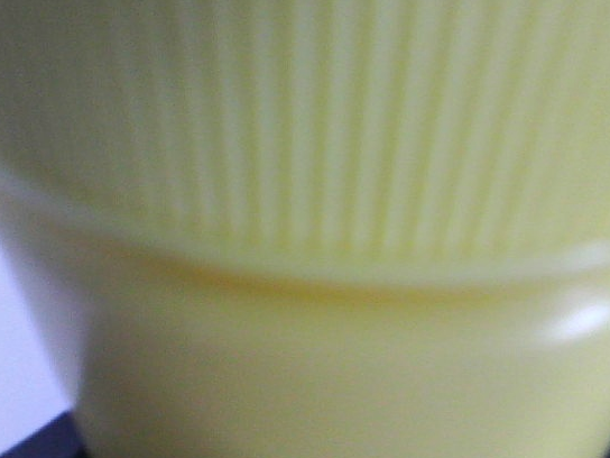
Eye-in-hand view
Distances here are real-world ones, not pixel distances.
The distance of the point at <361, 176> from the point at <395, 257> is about 0.029 m.
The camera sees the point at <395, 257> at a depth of 0.165 m.
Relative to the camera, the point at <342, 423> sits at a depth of 0.074 m.
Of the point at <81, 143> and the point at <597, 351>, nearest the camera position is the point at <81, 143>.
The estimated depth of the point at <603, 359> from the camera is 0.200 m.
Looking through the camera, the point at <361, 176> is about 0.151 m away.
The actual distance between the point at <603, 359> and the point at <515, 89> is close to 0.113 m.
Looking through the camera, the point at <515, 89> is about 0.144 m away.
